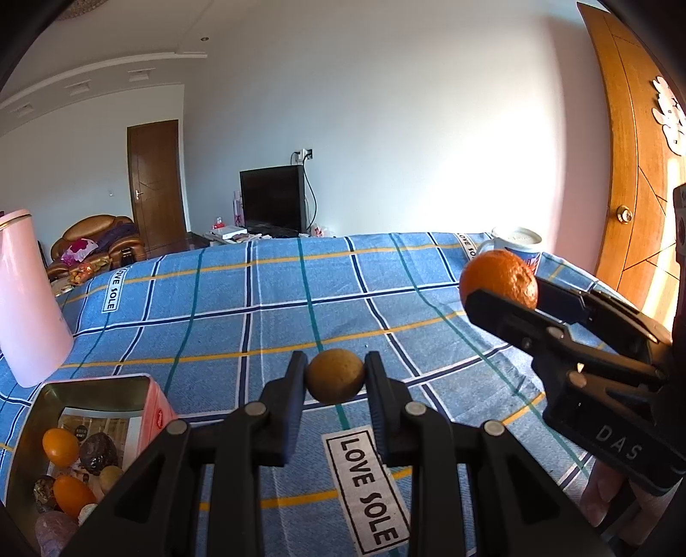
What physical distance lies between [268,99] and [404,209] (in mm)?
1466

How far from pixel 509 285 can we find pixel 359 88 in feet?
4.96

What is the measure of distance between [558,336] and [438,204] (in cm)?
120.9

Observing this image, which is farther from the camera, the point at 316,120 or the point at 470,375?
the point at 316,120

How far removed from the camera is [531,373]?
0.655ft

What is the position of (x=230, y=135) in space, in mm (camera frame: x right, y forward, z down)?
(-1063, 2149, -1593)

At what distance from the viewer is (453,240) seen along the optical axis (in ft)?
1.46

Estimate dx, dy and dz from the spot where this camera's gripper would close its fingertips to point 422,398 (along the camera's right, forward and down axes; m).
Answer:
(0.072, 0.066, 0.053)

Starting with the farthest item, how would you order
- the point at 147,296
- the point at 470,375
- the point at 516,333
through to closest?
the point at 147,296, the point at 470,375, the point at 516,333

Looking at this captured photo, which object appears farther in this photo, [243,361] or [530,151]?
[530,151]

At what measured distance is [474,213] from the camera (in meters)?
1.01

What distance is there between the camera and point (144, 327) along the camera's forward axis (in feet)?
0.91

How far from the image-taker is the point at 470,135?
0.87 metres

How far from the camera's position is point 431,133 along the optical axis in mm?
995

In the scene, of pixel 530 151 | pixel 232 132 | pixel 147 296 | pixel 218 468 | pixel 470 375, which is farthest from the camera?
pixel 232 132

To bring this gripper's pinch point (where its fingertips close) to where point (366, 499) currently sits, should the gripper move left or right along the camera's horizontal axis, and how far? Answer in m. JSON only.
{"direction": "right", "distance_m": 0.019}

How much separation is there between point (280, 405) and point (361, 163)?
1.46 metres

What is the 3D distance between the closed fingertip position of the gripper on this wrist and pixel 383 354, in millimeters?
132

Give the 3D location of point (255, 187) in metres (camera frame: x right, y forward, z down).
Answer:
(-0.599, 1.792, -0.793)

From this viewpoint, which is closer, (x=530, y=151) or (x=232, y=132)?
(x=530, y=151)

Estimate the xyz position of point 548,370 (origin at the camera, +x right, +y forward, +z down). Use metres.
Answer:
(0.076, 0.068, 0.028)

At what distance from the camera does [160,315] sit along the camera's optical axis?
0.29 meters

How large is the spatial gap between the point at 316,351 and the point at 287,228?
5.072 ft

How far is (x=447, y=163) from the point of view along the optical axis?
1007 mm

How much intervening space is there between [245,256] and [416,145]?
1091mm

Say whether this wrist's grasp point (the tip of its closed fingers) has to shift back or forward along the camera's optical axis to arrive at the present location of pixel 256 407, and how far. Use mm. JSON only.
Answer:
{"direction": "back", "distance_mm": 53}

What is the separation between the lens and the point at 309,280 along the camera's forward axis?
360mm
